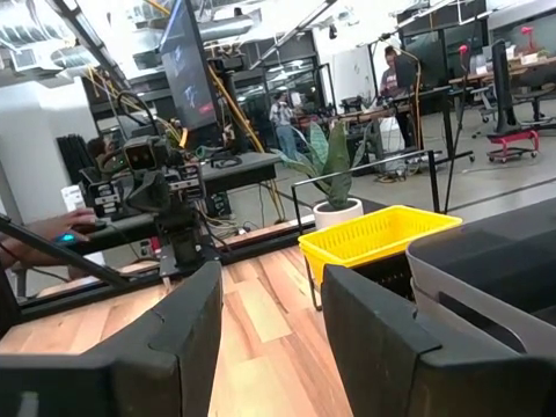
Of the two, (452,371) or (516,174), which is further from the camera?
(516,174)

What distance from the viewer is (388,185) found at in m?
4.215

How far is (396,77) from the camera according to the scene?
4.407m

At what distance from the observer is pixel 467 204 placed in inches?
126.46

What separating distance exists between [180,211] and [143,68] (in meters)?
4.275

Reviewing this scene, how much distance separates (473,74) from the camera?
460.5 centimetres

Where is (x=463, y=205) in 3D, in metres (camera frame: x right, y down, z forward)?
(1.513, -0.023, 3.230)

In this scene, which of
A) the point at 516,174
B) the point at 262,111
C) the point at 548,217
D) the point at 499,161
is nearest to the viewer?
the point at 548,217

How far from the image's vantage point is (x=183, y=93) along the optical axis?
129.4cm

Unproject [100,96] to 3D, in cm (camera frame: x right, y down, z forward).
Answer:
(-224.4, -141.2, 453.2)

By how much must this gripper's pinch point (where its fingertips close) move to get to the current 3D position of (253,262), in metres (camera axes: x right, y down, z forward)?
(-0.052, 0.089, 0.648)

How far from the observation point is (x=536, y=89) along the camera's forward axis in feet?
15.775

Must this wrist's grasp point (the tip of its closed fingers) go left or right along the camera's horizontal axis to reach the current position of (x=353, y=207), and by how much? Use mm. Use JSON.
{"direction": "right", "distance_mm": 140}

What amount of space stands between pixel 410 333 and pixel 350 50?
5.473 m

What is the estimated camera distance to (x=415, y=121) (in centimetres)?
438.2

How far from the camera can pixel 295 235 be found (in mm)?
813

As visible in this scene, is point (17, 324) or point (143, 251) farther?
point (143, 251)

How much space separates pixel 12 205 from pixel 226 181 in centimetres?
472.4

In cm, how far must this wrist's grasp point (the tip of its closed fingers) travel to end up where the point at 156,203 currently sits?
48.9

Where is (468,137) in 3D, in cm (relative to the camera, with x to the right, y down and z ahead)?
(241.8, -91.1, 503.9)

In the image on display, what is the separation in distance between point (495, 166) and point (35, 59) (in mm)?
5309

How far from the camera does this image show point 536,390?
1.64 inches

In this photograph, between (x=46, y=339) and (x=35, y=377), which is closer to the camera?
(x=35, y=377)

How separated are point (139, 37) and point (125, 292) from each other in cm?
440.0

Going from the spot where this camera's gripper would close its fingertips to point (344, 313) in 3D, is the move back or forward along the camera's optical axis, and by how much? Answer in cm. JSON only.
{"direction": "back", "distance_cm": 2.1}

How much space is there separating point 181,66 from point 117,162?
29.17 inches

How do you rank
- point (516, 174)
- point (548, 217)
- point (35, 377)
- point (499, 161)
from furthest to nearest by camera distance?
point (499, 161), point (516, 174), point (548, 217), point (35, 377)
